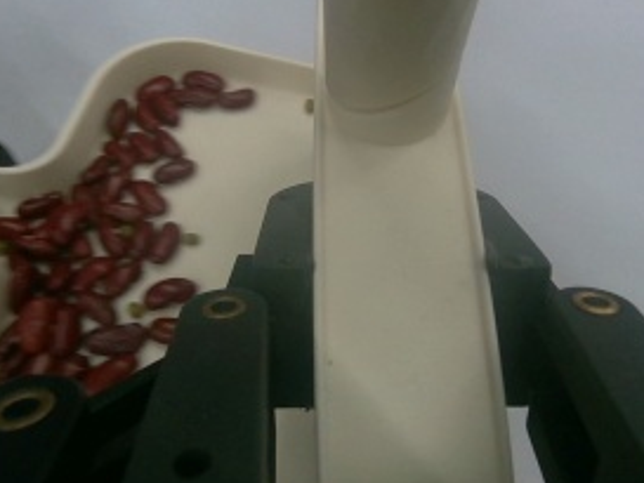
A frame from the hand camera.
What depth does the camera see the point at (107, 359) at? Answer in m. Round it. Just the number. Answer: 0.16
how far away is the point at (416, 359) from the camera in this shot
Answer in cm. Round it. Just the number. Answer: 7
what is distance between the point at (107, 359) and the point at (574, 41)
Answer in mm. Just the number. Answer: 236
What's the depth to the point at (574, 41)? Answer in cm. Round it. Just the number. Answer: 23
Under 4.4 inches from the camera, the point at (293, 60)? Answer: No
